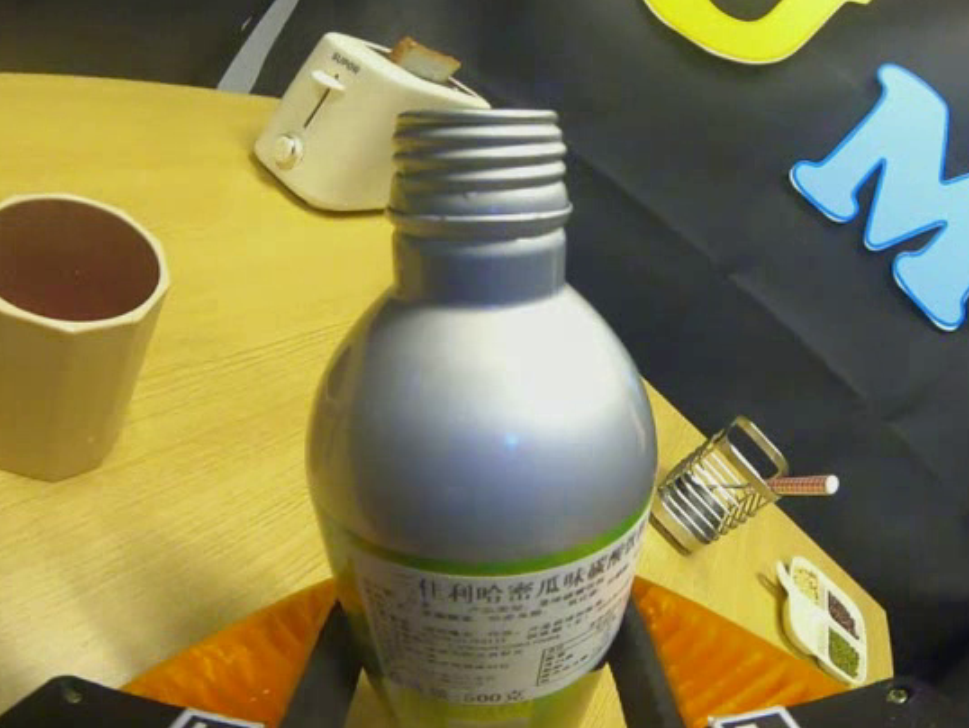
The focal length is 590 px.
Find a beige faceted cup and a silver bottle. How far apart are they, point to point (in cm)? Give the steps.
Beige faceted cup: at (63, 337), depth ≈ 16.0 cm
Silver bottle: at (478, 436), depth ≈ 7.9 cm
Offset in the image plane ≈ 14.1 cm
Depth offset = 16.0 - 7.9 = 8.1 cm
Distance = √(offset in the image plane² + depth offset²) = √(14.1² + 8.1²) = 16.3 cm
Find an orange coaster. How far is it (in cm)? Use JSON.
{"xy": [226, 667], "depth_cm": 9.3}
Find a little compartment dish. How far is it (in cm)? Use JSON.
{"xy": [825, 617], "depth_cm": 44.4}
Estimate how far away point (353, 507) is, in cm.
8.6
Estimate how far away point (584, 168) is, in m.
0.78
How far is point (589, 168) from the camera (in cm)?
77.2
